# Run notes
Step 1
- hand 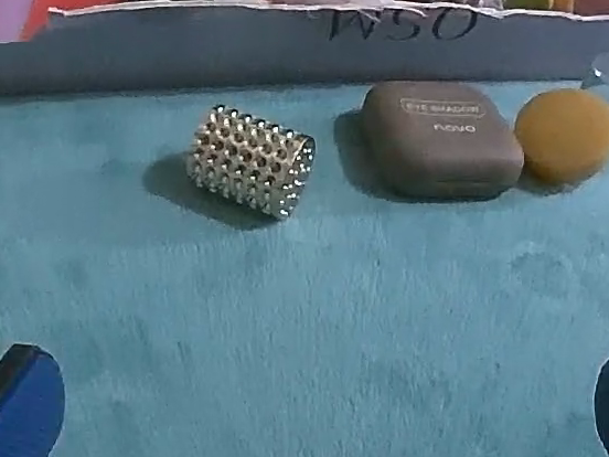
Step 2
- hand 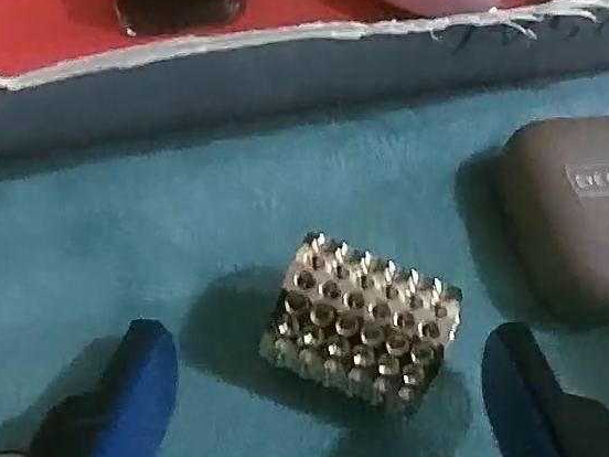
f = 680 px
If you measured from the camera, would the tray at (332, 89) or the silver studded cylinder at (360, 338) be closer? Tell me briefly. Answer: Closer: the silver studded cylinder
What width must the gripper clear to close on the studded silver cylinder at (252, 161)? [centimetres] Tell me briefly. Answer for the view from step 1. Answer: Somewhere near 3.4 centimeters.
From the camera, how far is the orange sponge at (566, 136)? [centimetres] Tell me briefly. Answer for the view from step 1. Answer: The camera is 22.5 centimeters from the orange sponge at (566, 136).
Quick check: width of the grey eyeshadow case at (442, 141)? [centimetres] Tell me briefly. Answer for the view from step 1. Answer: Looks like 5.2 centimeters.
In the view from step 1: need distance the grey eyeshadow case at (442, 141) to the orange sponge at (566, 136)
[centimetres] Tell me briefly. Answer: About 4.8 centimeters, straight-line.
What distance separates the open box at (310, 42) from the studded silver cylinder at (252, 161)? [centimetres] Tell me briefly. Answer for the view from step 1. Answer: 6.7 centimeters
